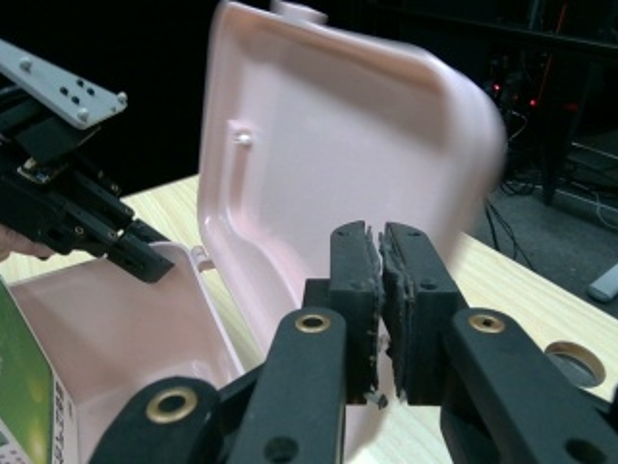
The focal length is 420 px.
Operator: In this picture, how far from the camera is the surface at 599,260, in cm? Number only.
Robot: 140.8
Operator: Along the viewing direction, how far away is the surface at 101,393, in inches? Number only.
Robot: 13.9
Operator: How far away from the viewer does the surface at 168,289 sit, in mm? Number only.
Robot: 336
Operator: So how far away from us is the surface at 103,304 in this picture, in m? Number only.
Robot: 0.320
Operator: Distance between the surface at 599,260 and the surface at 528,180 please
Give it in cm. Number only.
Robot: 55.6
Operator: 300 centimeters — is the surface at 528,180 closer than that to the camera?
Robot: Yes
